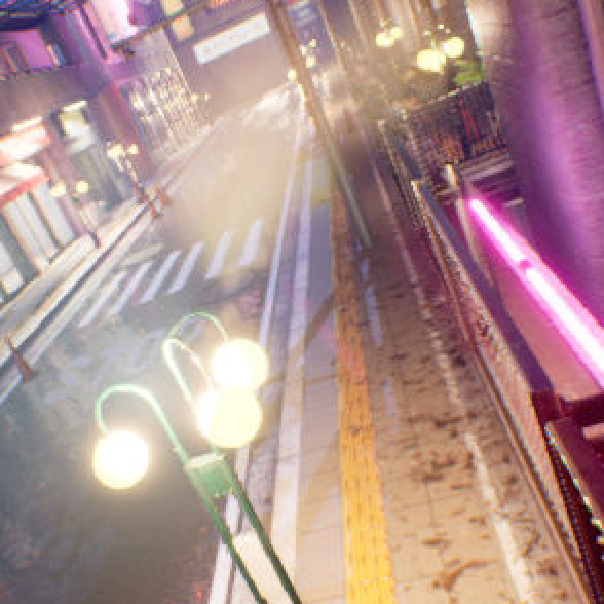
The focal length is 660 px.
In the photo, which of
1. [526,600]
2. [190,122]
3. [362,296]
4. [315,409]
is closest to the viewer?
[526,600]

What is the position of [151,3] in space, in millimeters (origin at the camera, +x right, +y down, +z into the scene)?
(-9716, -18973, 40759)

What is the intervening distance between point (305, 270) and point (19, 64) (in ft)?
65.6

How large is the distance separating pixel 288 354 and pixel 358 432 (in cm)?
215

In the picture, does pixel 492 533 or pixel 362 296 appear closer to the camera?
pixel 492 533

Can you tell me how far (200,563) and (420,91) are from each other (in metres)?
15.2

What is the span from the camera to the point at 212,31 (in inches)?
2013

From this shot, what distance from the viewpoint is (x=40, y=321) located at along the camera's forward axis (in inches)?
561

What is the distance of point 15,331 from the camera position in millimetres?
14269

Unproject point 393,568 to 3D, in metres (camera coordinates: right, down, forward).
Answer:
(0.59, 1.79, 4.54)

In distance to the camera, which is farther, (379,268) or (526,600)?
(379,268)

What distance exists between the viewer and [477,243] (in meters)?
4.22

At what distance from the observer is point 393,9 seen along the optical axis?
65.3 feet

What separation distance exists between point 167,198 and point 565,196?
55.7 ft

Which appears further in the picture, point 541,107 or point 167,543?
point 541,107

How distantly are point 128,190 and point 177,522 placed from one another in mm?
22488

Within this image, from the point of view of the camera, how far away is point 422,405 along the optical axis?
6.10 metres

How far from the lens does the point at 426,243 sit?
6.45 metres

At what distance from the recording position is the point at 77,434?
8754mm

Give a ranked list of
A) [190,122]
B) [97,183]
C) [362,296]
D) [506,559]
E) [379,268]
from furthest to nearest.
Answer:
[190,122]
[97,183]
[379,268]
[362,296]
[506,559]

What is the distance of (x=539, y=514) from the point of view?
176 inches

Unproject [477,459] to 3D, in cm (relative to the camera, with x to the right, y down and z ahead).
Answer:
(131, 120, 521)

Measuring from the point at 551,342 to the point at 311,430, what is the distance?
267 centimetres
